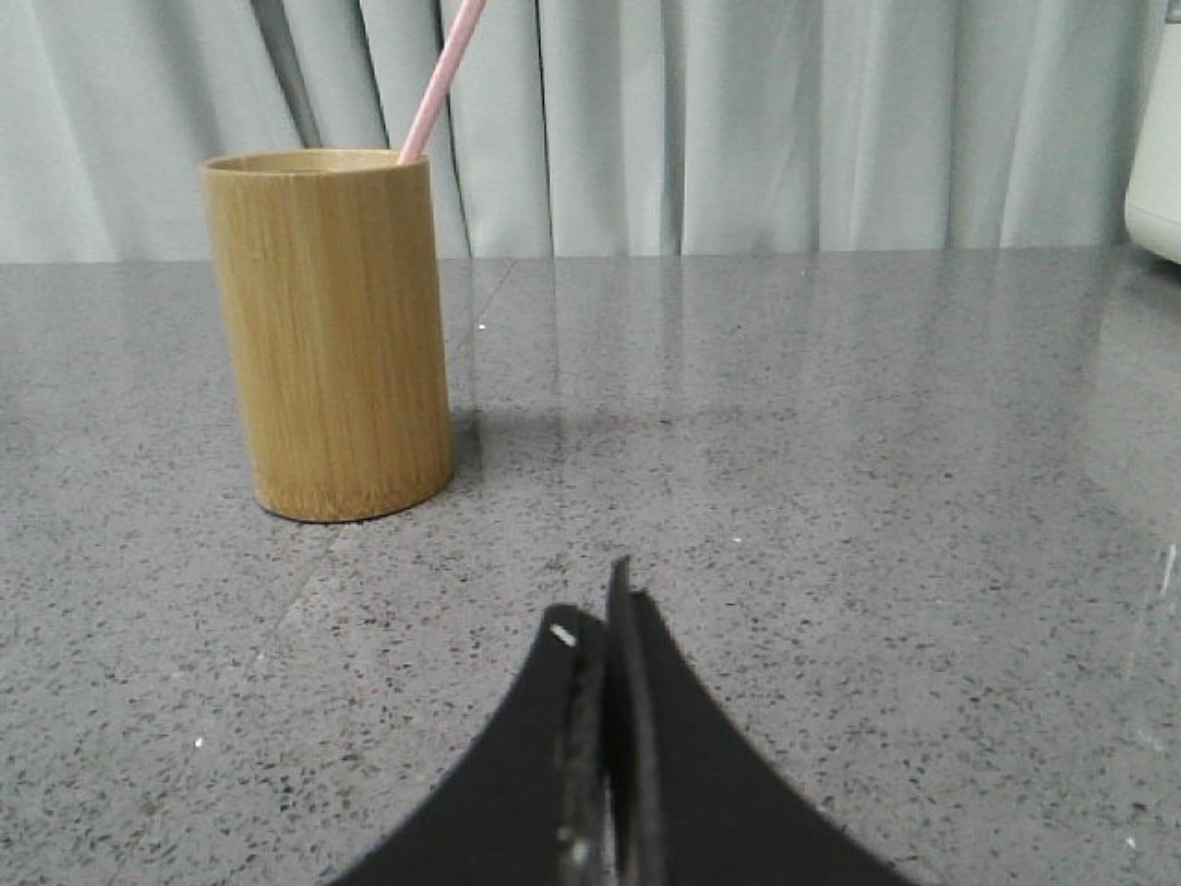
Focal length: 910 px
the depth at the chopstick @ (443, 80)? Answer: around 33.0 centimetres
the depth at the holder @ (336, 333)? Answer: around 32.1 centimetres
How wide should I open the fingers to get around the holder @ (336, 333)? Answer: around 7.6 centimetres
